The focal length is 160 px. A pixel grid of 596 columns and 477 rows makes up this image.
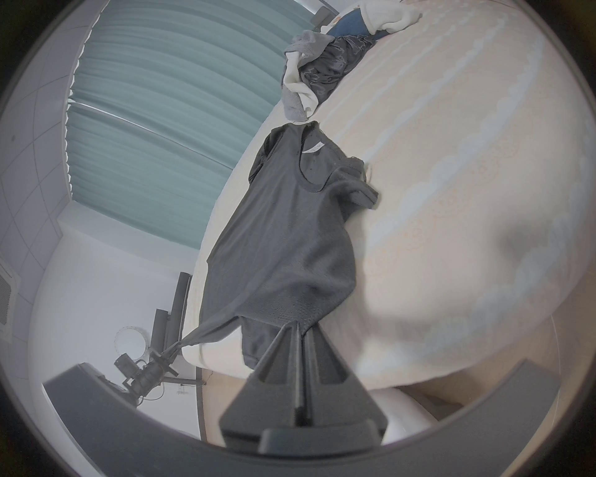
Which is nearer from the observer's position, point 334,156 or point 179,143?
point 334,156

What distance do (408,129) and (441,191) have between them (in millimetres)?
74

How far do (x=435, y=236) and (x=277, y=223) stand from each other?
0.19 m

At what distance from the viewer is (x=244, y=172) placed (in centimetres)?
71.0

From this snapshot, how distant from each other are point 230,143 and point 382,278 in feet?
5.92

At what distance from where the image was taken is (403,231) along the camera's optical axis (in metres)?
0.09

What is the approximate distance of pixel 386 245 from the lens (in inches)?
4.00

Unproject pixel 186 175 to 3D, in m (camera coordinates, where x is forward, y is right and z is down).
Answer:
(1.536, -1.268, -0.718)

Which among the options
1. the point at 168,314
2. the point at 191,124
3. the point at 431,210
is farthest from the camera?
the point at 168,314

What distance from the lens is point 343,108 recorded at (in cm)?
20.9

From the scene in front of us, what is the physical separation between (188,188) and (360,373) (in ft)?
7.15

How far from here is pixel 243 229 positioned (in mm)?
346

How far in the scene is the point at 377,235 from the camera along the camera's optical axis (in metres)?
0.11

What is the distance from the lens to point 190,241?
7.517ft

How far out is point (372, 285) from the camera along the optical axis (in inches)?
3.99

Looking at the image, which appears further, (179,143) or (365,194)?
(179,143)

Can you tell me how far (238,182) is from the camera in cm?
72.7

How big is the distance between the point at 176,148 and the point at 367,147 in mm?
1951

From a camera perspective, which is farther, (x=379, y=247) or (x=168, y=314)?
(x=168, y=314)

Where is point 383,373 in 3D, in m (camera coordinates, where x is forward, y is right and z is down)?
(0.074, 0.053, 0.083)

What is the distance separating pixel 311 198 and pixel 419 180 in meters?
0.12

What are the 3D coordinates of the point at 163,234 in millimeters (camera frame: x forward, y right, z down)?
(2045, -2072, -59)

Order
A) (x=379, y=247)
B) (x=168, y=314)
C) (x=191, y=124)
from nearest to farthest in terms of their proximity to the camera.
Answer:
(x=379, y=247)
(x=191, y=124)
(x=168, y=314)
